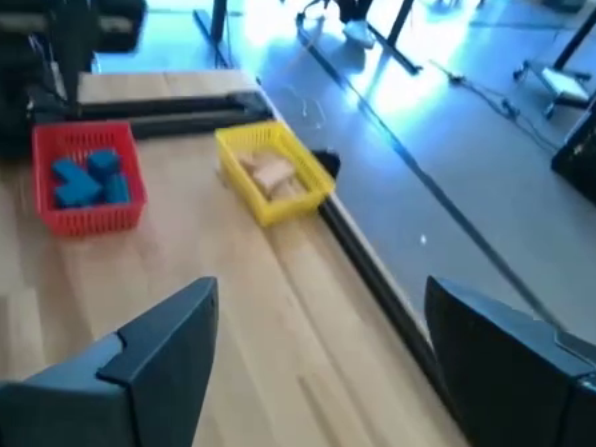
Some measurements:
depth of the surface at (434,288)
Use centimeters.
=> 10.2 cm
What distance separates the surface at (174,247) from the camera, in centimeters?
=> 52.0 cm
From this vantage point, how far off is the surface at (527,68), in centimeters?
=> 352.7 cm
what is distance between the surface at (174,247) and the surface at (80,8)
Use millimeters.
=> 281 mm
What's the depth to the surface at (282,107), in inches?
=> 94.0 in
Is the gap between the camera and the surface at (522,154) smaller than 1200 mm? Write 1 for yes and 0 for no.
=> 0
